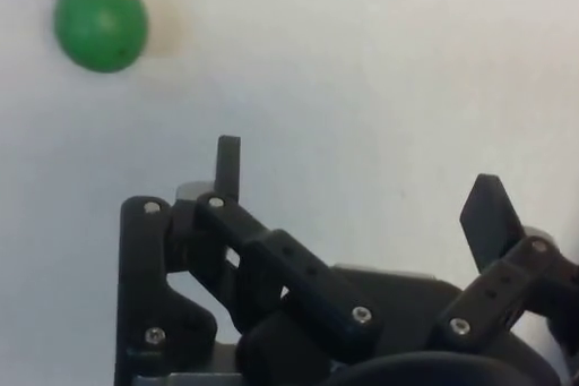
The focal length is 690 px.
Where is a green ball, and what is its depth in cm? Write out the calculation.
Position in the image: (101, 17)
Edges: (54, 27), (147, 27)
Apparent size = 147 - 54 = 93 px
Actual size ≈ 4.1 cm
Depth = focal length * actual size / apparent size = 690 * 4.1 / 93 = 30.4 cm
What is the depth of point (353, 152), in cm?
39.0
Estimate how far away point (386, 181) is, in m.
0.40
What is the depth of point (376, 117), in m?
0.38
